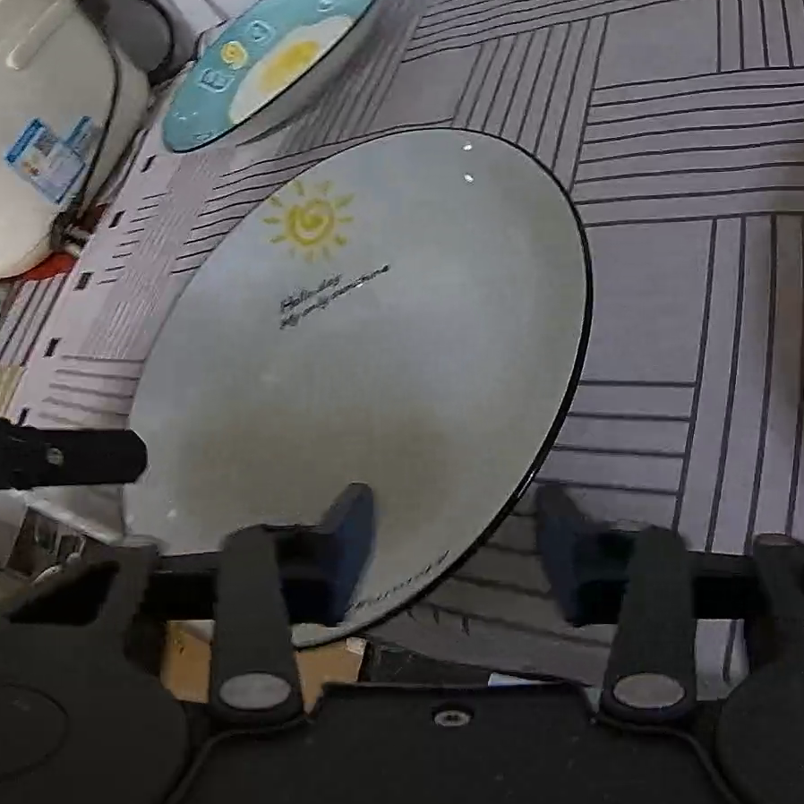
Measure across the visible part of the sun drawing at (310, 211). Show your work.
Physical size ≈ 2.9 cm
Edges: (298, 254), (318, 184)
Size in the image = √((318 − 298)² + (254 − 184)²) = 73 px
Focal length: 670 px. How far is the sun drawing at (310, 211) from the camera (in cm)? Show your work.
Distance from the camera = focal length × physical size ÷ size in the image = 670 × 2.9 ÷ 73 = 26.6 cm
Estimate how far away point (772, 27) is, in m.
0.239
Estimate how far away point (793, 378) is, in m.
0.169
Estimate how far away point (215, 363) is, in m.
0.247
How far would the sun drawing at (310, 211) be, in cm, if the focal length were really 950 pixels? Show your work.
Distance from the camera = focal length × physical size ÷ size in the image = 950 × 2.9 ÷ 73 = 37.7 cm
